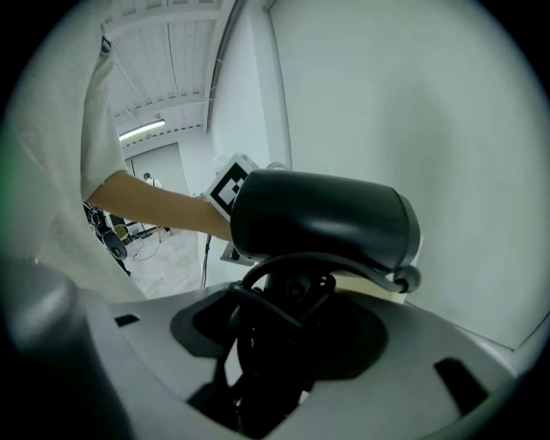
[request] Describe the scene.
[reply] A fisheye view looks over a grey device with a black cylindrical part mounted on it, in a room with pale walls. On the left, a person in a light short-sleeved top reaches an arm forward, near a black and white square marker. Behind them are a white ceiling with a light and some equipment on the floor.
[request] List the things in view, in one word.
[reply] Arm, marker, cylinder, cable, wall, ceiling, light, floor
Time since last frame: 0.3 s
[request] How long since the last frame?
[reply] 0.3 seconds
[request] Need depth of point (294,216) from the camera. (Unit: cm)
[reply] 8.3 cm
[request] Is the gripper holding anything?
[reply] No object can be clearly seen held by the gripper.
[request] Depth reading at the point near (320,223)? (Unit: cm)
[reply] 8.0 cm
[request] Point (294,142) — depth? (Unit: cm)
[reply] 77.2 cm
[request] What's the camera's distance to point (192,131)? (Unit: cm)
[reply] 347.6 cm
